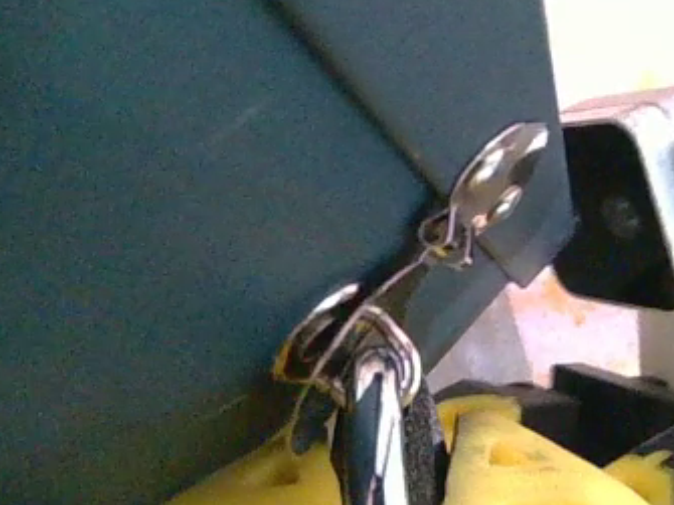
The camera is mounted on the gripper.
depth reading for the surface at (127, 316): 6.4 cm
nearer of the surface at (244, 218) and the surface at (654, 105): The surface at (244, 218)
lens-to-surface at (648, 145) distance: 14.3 cm
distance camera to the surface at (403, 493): 6.5 cm
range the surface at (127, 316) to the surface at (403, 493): 2.6 cm
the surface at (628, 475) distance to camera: 13.0 cm
